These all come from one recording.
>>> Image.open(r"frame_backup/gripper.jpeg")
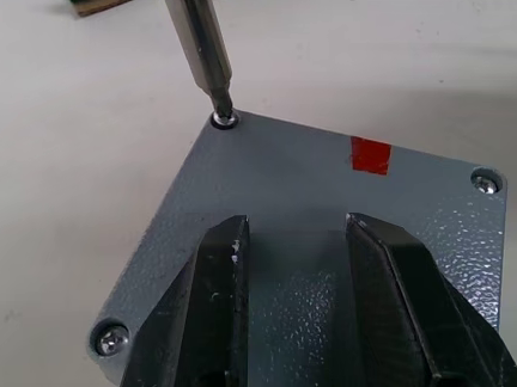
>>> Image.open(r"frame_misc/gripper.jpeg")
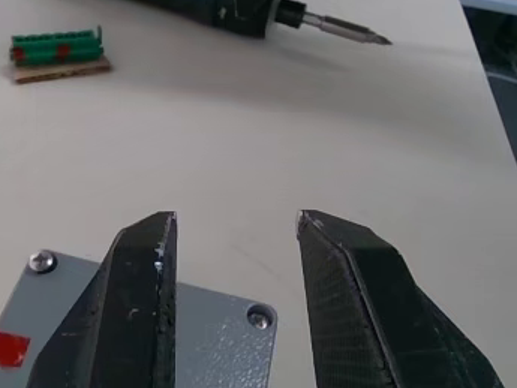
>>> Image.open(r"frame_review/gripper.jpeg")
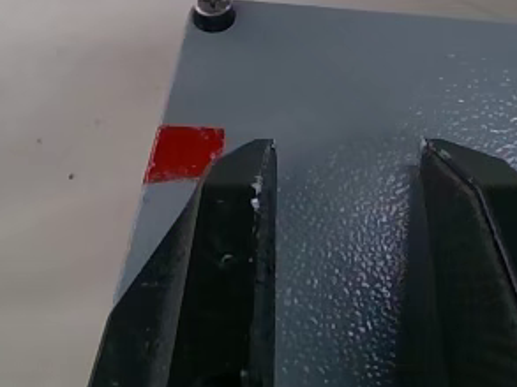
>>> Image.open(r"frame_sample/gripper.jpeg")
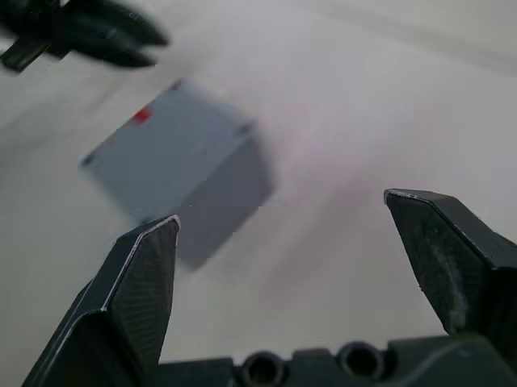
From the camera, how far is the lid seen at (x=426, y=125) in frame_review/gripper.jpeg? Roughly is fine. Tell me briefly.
Depth: 11cm.
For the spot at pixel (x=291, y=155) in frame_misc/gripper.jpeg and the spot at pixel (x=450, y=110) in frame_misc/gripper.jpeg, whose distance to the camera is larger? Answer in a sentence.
The spot at pixel (x=450, y=110) in frame_misc/gripper.jpeg is the farther one.
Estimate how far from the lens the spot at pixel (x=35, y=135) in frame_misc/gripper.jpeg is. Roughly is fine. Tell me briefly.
About 27cm from the camera.
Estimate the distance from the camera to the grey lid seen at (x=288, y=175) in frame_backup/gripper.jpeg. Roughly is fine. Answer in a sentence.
It's 11cm away.
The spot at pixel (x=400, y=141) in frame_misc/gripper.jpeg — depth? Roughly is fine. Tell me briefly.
About 31cm from the camera.
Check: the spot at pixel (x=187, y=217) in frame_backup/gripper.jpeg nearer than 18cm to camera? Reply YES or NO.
YES
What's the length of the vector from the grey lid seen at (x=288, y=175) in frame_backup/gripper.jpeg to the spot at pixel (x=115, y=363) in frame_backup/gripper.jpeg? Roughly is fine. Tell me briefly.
6cm
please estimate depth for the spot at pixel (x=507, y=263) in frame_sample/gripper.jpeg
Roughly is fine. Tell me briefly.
Approximately 6cm.
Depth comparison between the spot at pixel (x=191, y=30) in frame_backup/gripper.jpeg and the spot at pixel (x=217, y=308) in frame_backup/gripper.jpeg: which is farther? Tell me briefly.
Farther: the spot at pixel (x=191, y=30) in frame_backup/gripper.jpeg
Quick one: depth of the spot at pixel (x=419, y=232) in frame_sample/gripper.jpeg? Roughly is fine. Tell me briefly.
Roughly 8cm.
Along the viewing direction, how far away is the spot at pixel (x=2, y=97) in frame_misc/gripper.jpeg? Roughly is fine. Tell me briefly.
29cm from the camera.
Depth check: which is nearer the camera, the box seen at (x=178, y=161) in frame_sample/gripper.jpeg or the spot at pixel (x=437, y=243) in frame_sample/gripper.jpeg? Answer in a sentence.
The spot at pixel (x=437, y=243) in frame_sample/gripper.jpeg is closer to the camera.
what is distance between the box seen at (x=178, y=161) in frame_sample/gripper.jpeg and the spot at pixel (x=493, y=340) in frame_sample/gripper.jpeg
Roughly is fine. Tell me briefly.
Roughly 14cm.
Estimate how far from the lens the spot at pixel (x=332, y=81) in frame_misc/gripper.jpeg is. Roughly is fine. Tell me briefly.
Around 34cm.
